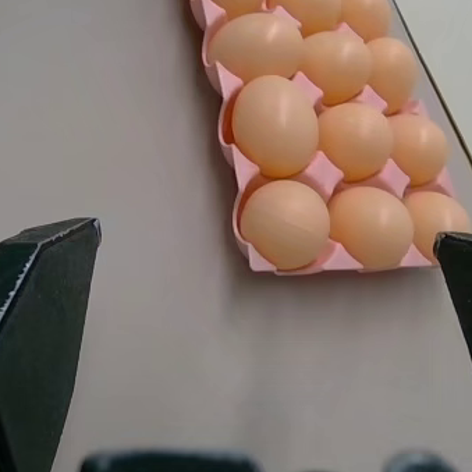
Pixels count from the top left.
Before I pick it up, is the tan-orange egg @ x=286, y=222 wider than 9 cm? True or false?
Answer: False
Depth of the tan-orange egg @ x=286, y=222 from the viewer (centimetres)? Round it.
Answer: 22
